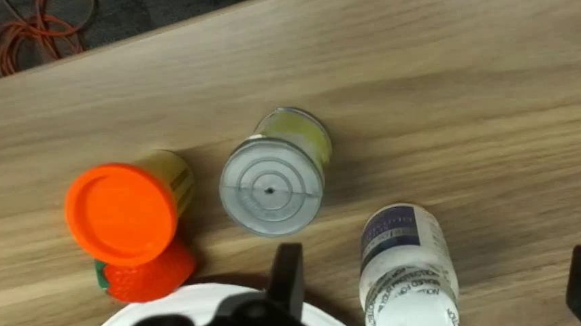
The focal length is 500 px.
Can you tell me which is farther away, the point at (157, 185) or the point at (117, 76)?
point at (117, 76)
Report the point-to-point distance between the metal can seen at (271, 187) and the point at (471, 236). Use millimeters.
130
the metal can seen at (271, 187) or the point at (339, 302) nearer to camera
metal can seen at (271, 187)
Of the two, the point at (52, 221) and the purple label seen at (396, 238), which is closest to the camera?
purple label seen at (396, 238)
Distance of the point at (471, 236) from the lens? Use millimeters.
276
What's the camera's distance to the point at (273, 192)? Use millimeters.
217
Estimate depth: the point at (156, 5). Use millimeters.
1367
